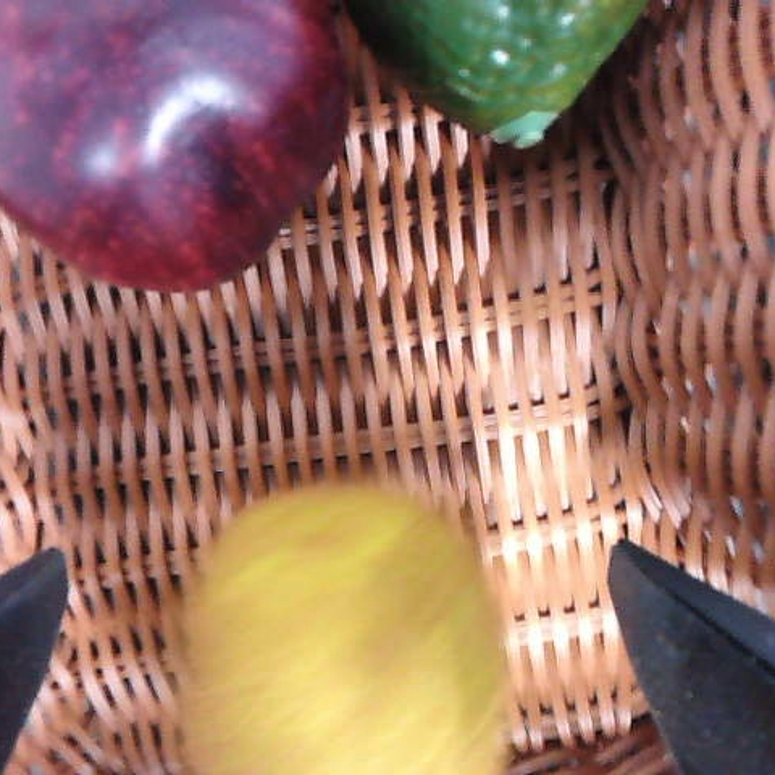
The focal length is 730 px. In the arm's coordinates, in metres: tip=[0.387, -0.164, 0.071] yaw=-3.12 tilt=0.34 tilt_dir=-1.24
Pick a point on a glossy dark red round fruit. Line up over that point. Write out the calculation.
Glossy dark red round fruit: pixel (138, 131)
Spot straight below the gripper: (347, 564)
Gap right in the image ≈ -0.026 m
Gap up in the image ≈ 0.066 m
Image right, in the arm's axes = (cos(yaw), sin(yaw)) = (cos(-3.12), sin(-3.12)) = (-1.000, -0.022)
Image up, in the arm's axes = (-sin(yaw), cos(yaw)) = (0.022, -1.000)
Move = gap right × image right + gap up × image up = -0.026 × (-1.000, -0.022) + 0.066 × (0.022, -1.000) = (0.027, -0.065) m
Goal = tip + move = (0.387, -0.164) + (0.027, -0.065) = (0.414, -0.229) m
Length of the move = √(0.027² + (-0.065)²) = 0.070 m
Lined up already (within 0.02 m)? 0.070 ≥ 0.02, so no
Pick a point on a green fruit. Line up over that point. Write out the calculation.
Green fruit: pixel (501, 55)
Spot straight below the gripper: (347, 564)
Gap right in the image ≈ 0.025 m
Gap up in the image ≈ 0.079 m
Image right, in the arm's axes = (cos(yaw), sin(yaw)) = (cos(-3.12), sin(-3.12)) = (-1.000, -0.022)
Image up, in the arm's axes = (-sin(yaw), cos(yaw)) = (0.022, -1.000)
Move = gap right × image right + gap up × image up = 0.025 × (-1.000, -0.022) + 0.079 × (0.022, -1.000) = (-0.023, -0.080) m
Goal = tip + move = (0.387, -0.164) + (-0.023, -0.080) = (0.364, -0.244) m
Length of the move = √((-0.023)² + (-0.080)²) = 0.083 m
Lined up already (within 0.02 m)? 0.083 ≥ 0.02, so no
